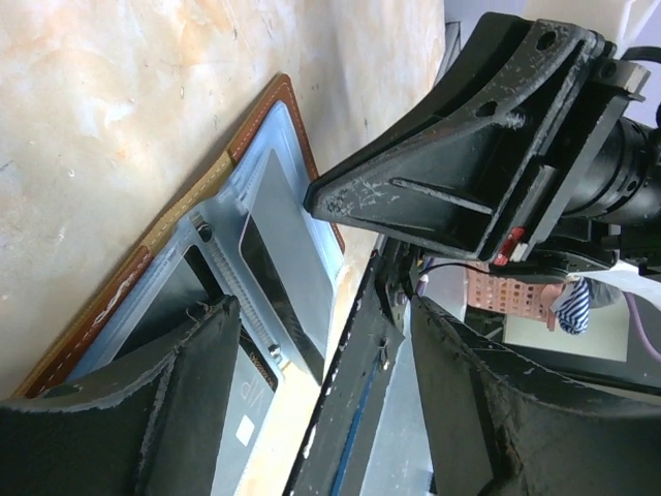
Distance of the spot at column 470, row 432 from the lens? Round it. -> ~3 in.
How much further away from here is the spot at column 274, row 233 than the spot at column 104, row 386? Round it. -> ~4 in.
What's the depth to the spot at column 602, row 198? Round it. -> ~9 in.
